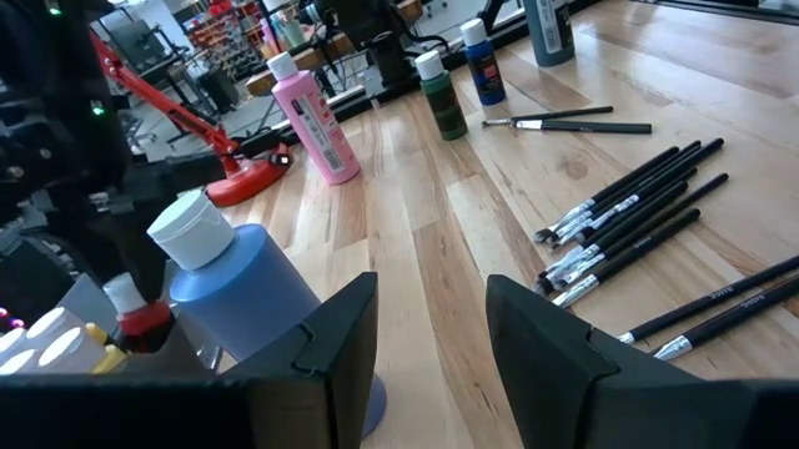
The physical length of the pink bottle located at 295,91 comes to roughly 6.4 in.
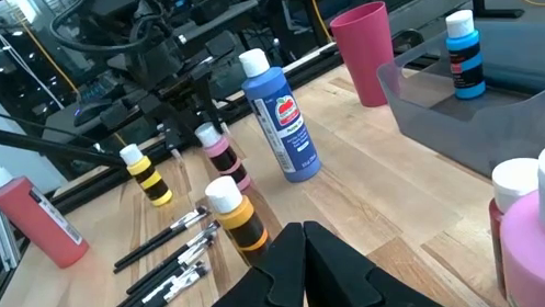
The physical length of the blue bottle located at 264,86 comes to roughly 6.5 in.
